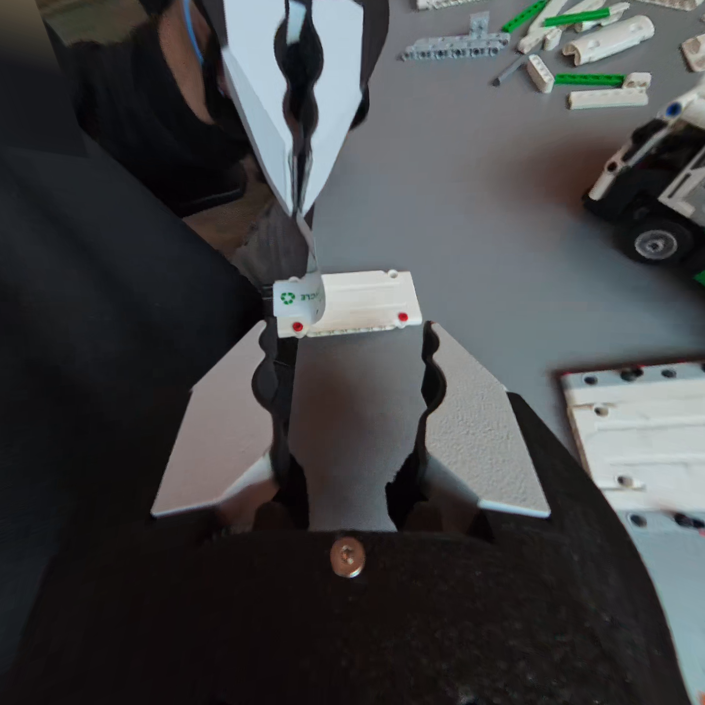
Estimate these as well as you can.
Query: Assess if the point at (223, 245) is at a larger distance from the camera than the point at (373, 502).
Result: Yes
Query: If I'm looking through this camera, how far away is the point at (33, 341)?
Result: The depth of the point at (33, 341) is 14.8 cm.
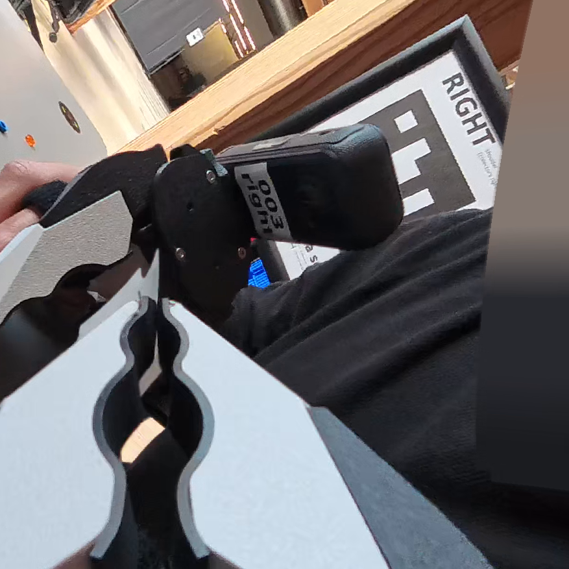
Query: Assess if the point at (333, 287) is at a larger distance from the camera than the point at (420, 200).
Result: No
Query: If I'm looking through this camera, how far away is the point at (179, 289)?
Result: The depth of the point at (179, 289) is 23.9 cm.
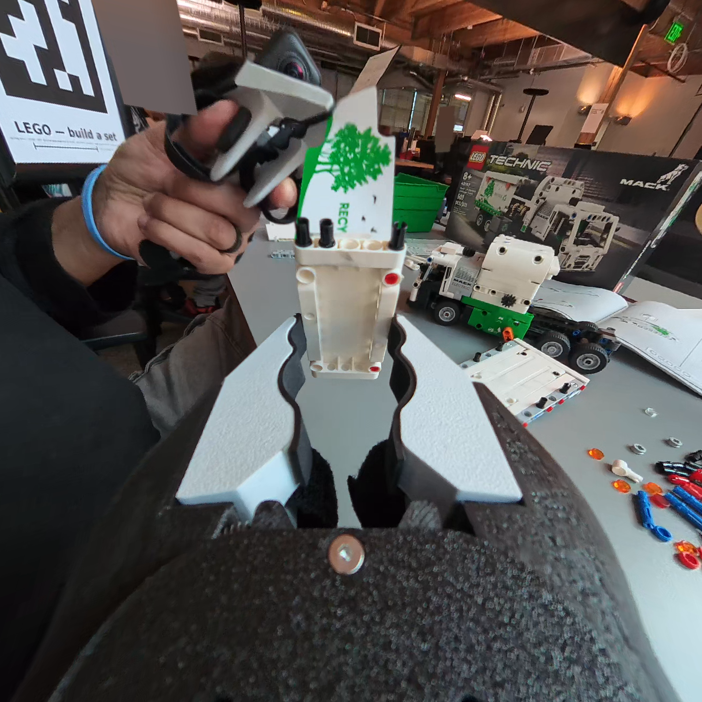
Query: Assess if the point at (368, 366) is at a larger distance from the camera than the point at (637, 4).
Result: No
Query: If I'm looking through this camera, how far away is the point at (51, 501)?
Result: The depth of the point at (51, 501) is 15.3 cm.
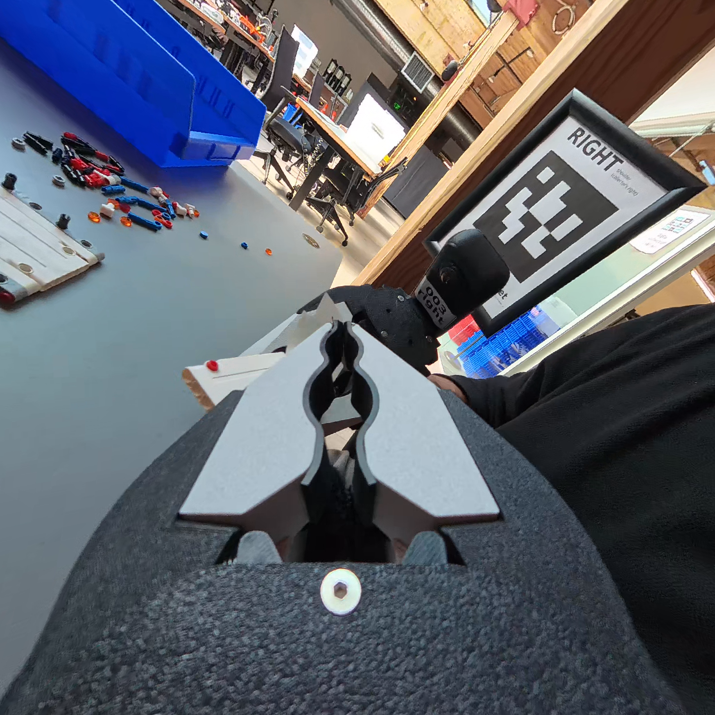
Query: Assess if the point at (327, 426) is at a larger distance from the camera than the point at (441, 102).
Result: No
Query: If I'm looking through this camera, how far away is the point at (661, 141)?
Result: The depth of the point at (661, 141) is 338.1 cm.
